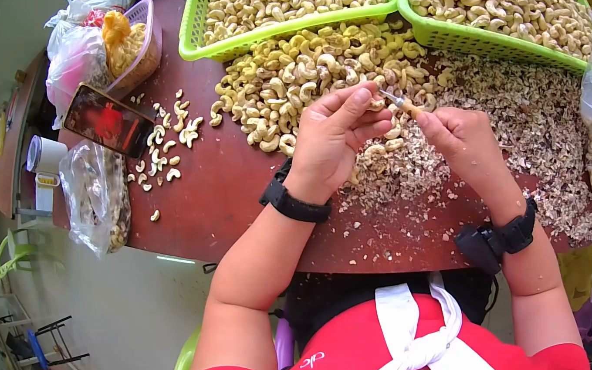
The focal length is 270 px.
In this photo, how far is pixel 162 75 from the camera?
17.55 inches

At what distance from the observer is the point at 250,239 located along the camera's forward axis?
0.950 feet

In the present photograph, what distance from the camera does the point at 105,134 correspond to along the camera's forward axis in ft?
1.174

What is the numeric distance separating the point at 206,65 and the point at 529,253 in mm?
541

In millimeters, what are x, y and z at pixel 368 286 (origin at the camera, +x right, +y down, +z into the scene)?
(101, 149, 362)

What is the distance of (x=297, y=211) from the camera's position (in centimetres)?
26.5

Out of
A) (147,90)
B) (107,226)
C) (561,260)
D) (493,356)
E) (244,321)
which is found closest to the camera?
(493,356)

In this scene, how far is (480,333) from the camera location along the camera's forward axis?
0.631ft

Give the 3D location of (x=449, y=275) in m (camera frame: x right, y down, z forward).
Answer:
(0.242, 0.151, 0.366)

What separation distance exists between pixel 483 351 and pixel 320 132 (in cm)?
26.1

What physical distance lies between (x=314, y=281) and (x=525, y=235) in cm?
30.2

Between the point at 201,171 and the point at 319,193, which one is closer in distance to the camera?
the point at 319,193

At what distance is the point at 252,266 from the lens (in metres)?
0.283

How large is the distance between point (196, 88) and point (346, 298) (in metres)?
0.414

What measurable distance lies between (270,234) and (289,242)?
0.85 inches

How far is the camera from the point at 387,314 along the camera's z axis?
0.253 m

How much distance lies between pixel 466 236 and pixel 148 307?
1242 millimetres

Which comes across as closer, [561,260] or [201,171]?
[201,171]

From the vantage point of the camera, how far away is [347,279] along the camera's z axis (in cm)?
37.3

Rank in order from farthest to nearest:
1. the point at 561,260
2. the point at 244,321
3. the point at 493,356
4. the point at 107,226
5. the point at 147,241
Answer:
1. the point at 561,260
2. the point at 147,241
3. the point at 107,226
4. the point at 244,321
5. the point at 493,356

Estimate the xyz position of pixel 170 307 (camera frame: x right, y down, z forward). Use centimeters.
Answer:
(-55.6, 52.2, 98.1)

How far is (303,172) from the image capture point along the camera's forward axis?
0.252 m
